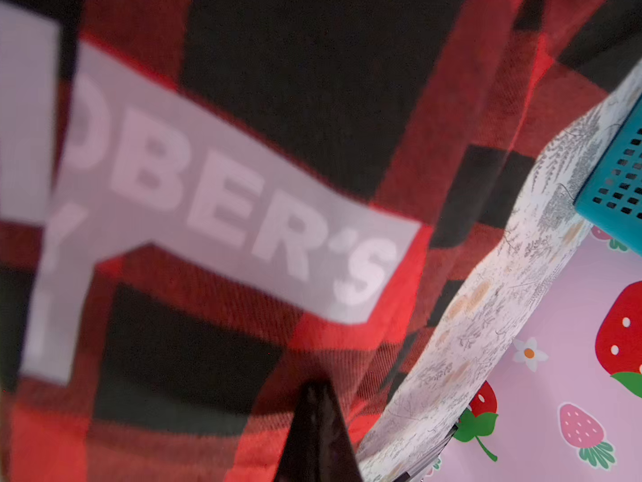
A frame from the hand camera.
**Question:** Which way is the grey label from the fingertips, left or right, and how far? Use m. Format: JSON Use signs: + is right.
**Answer:** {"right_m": -0.032}

**Question:** The grey label relative to the end effector axis, up/down, as seen from the wrist camera? Use m. Format: JSON Use signs: + is up.
**Answer:** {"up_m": 0.067}

**Question:** distance from camera to the grey label? Use m. Format: JSON
**Answer:** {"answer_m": 0.064}

